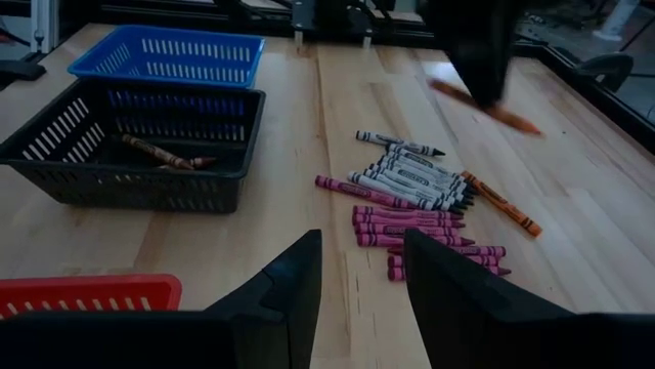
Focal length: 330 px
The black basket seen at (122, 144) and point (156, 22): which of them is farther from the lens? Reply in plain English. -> Of the black basket seen at (122, 144) and point (156, 22), the one with the larger depth is point (156, 22).
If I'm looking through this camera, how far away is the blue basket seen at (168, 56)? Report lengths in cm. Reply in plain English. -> Relative to the camera, the blue basket seen at (168, 56) sits at a depth of 36.8 centimetres.
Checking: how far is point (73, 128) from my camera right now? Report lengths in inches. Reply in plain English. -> Seen from the camera, point (73, 128) lies at a depth of 10.1 inches.
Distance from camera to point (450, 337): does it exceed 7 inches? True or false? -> false
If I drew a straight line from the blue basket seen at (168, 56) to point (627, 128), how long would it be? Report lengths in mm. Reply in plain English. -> In the real scene, the blue basket seen at (168, 56) and point (627, 128) are separated by 565 millimetres, point to point.
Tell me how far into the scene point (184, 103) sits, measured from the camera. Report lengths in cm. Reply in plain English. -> The estimated depth of point (184, 103) from the camera is 28.6 centimetres.
